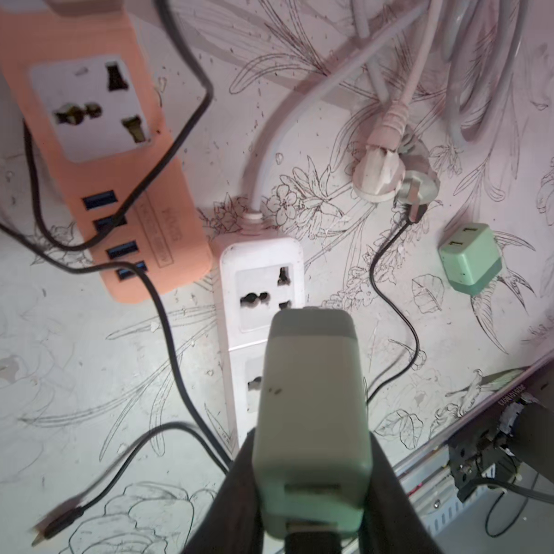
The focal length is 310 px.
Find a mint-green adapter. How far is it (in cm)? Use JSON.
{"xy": [471, 255], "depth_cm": 25.7}
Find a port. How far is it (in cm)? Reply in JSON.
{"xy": [104, 199], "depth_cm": 13.5}
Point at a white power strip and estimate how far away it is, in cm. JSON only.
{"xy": [258, 287], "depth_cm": 17.5}
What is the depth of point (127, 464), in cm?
19.2
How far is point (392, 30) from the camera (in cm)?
19.1
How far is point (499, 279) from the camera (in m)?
0.326
